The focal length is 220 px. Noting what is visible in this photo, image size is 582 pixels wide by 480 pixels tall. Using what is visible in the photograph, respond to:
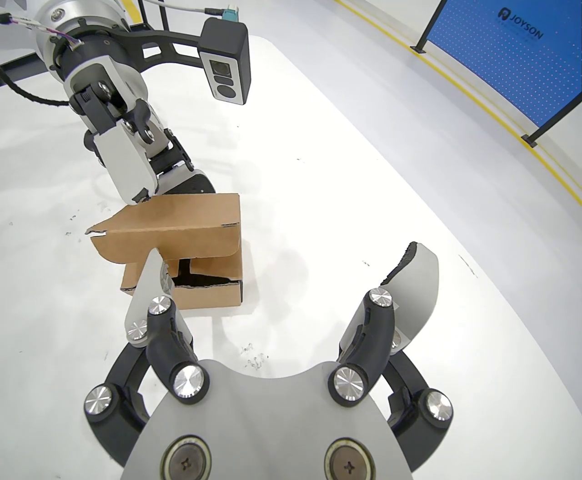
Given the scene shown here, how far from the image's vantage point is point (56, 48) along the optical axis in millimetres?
151

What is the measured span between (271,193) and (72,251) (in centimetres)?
23.1

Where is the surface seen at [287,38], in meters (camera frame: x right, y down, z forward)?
(0.111, -1.832, 1.940)

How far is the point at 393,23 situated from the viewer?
2220 millimetres

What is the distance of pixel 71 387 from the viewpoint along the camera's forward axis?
0.599 feet

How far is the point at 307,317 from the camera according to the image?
0.230 metres

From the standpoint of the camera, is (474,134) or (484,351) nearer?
(484,351)

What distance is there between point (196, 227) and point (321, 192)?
0.727ft

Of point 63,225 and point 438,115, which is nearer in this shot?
point 63,225

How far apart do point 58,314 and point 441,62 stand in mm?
3263

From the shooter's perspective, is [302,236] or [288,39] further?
[288,39]

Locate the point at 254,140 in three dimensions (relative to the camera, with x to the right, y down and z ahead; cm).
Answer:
(-3.4, -14.6, 33.7)

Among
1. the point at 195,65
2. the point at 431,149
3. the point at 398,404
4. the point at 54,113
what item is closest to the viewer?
the point at 398,404

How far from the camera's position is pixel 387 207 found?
0.307 m

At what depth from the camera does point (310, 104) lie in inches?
15.52

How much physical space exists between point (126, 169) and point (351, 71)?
2298 mm

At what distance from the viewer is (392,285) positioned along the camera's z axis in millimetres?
79

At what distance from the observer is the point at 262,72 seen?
16.66 inches

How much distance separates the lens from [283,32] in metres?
1.989

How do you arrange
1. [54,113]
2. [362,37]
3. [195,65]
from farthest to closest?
[362,37] → [54,113] → [195,65]

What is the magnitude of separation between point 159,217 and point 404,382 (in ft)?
0.445

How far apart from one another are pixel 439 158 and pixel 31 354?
195.0 centimetres

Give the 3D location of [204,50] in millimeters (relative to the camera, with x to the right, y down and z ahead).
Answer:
(-54, -141, 161)
